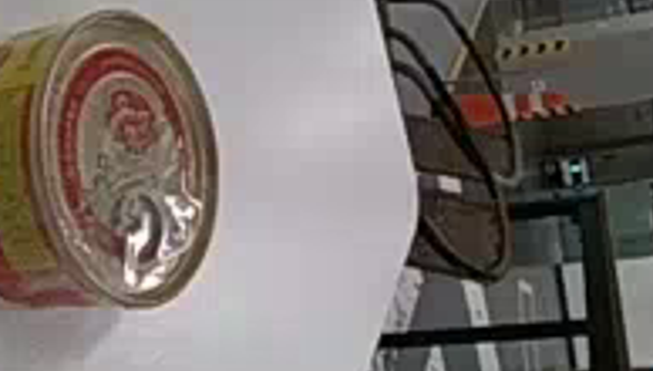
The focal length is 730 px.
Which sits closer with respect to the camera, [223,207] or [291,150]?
[223,207]

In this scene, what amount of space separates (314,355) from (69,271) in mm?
204

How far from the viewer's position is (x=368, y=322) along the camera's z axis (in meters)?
0.43

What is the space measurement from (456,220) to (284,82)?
1.15m

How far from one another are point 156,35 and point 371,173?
290 millimetres

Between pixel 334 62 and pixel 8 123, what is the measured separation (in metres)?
0.29

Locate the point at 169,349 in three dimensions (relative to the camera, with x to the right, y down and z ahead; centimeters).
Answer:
(-5.0, 5.2, 24.5)

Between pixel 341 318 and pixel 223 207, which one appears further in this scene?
pixel 341 318

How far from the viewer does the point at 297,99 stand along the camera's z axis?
371mm

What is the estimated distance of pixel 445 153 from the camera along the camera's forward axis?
181.4cm

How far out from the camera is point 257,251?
31.1 centimetres

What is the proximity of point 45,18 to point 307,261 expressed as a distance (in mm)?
189

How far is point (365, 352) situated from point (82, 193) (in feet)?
0.90

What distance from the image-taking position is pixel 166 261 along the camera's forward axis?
0.20 meters

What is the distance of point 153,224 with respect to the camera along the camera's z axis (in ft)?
0.64

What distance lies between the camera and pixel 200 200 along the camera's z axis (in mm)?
216

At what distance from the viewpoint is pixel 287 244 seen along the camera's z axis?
1.112 feet

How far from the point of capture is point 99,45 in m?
0.18

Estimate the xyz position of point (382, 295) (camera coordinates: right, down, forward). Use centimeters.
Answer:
(3.5, 6.7, 45.9)

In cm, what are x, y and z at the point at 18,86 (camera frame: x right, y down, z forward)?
(-6.7, -2.2, 16.4)
